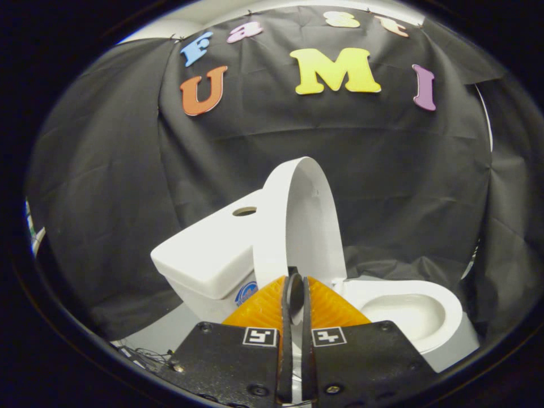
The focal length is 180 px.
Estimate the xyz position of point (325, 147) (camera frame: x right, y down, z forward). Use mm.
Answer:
(248, -315, 809)

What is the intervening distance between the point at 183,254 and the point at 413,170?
39.40 inches

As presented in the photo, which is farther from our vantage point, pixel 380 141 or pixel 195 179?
pixel 195 179

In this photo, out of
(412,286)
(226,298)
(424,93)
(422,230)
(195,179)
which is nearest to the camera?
(226,298)

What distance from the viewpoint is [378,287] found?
40.3cm

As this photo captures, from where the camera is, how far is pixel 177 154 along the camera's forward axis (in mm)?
1063

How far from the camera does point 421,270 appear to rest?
76.6 centimetres

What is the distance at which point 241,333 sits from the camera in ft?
0.213

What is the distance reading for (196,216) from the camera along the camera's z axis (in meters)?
1.154

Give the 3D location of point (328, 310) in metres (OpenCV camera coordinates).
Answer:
(0.032, 0.074, 0.088)

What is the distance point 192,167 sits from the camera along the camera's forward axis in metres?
1.051

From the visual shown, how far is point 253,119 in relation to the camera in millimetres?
854

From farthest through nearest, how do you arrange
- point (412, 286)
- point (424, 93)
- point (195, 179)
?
point (195, 179)
point (424, 93)
point (412, 286)

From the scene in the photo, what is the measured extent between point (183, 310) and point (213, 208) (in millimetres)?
708

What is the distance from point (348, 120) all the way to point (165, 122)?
115.4 centimetres

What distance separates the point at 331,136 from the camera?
77.9cm

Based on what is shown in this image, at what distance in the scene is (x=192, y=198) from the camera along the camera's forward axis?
1116 mm

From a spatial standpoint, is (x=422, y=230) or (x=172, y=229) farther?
(x=172, y=229)

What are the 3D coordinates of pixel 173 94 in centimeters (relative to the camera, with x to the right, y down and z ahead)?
(-72.8, -85.6, 88.0)

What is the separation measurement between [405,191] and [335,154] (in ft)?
1.423

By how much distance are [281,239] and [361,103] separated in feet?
2.886

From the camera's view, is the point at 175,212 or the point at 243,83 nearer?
the point at 243,83

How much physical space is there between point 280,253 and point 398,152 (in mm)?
891
